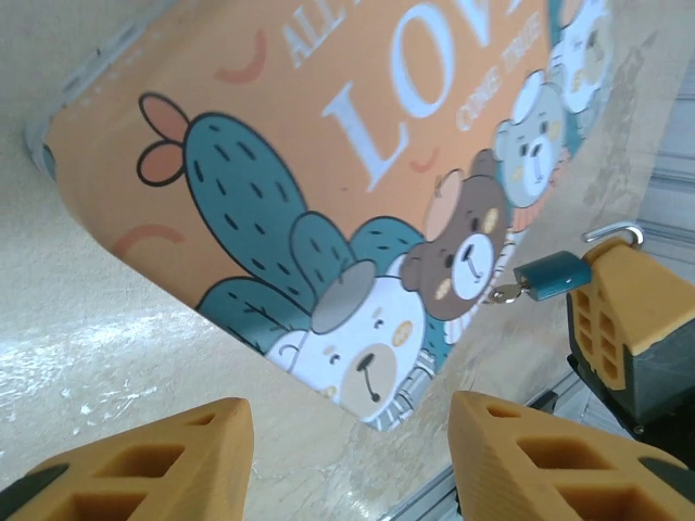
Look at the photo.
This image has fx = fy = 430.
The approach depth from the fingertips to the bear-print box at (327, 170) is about 2 cm.
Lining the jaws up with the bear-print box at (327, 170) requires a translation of 0 cm to the left and 5 cm up.
